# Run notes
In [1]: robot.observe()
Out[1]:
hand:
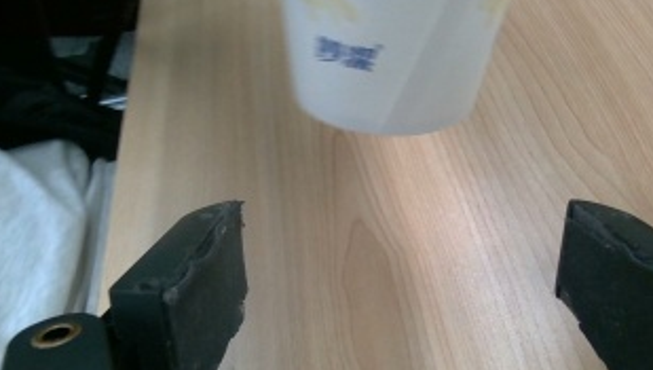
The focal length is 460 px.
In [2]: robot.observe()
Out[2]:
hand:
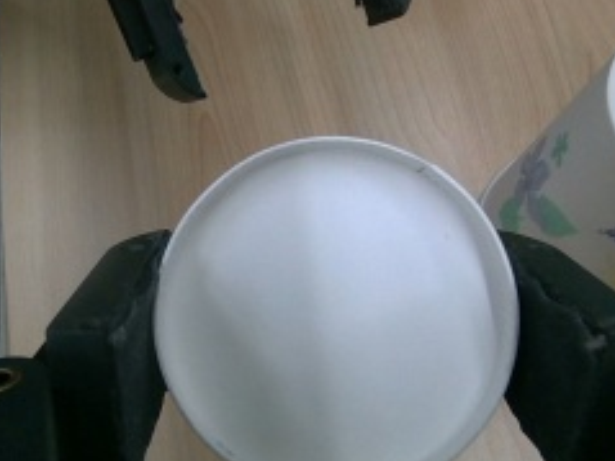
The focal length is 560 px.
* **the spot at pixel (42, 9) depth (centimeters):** 36.7
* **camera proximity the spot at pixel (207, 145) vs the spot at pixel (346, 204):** spot at pixel (346, 204)
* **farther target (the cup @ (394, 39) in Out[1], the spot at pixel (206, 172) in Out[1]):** spot at pixel (206, 172) in Out[1]
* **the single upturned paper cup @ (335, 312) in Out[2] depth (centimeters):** 7.4
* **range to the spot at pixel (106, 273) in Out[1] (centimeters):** 22.6
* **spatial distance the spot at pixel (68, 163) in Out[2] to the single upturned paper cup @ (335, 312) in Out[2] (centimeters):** 29.5
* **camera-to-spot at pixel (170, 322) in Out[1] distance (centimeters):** 6.7
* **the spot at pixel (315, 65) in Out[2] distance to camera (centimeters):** 34.0
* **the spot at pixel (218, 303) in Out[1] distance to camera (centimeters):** 8.5
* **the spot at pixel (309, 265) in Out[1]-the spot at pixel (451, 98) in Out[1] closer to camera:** spot at pixel (451, 98) in Out[1]
